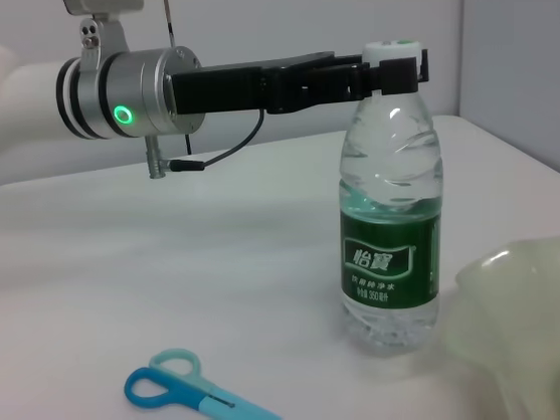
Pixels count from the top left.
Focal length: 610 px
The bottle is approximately 2 inches in width.
